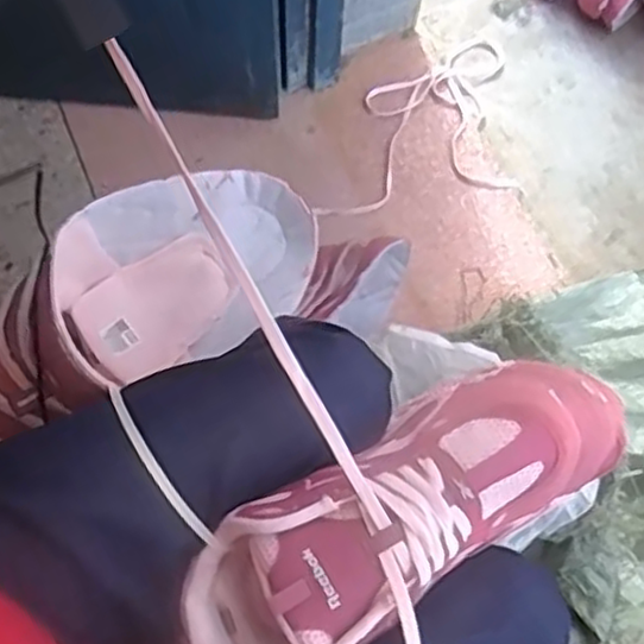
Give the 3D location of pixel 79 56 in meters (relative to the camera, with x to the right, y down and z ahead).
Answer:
(-0.310, -0.339, 1.020)

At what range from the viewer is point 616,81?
122.3 centimetres

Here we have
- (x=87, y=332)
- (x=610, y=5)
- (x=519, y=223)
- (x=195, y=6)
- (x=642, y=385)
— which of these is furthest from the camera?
(x=610, y=5)

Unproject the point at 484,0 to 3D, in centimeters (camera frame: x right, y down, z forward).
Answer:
(24.6, -48.8, 123.8)

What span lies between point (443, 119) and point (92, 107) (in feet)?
1.543

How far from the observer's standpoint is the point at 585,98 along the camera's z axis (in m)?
1.199

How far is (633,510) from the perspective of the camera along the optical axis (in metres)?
0.889

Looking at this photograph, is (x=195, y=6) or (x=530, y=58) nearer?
(x=195, y=6)

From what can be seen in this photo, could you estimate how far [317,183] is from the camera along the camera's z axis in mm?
1055

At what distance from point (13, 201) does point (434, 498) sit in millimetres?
762

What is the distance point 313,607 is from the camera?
42.0cm

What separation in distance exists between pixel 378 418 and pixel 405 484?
69 mm

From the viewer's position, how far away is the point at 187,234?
0.658 metres

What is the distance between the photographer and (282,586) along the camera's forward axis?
0.422m

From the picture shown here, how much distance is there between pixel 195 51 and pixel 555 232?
20.45 inches

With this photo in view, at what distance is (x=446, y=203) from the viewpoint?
1.045 metres

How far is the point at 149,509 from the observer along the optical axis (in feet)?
1.514

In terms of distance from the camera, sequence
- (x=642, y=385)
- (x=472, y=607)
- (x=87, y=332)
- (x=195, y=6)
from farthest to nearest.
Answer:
(x=642, y=385)
(x=195, y=6)
(x=87, y=332)
(x=472, y=607)

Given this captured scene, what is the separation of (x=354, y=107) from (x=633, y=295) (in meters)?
0.432

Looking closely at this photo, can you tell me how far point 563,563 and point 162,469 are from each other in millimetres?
391

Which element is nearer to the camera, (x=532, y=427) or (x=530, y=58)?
(x=532, y=427)

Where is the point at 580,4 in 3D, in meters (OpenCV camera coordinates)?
(0.390, -0.480, 1.236)

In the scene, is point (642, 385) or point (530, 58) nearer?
point (642, 385)
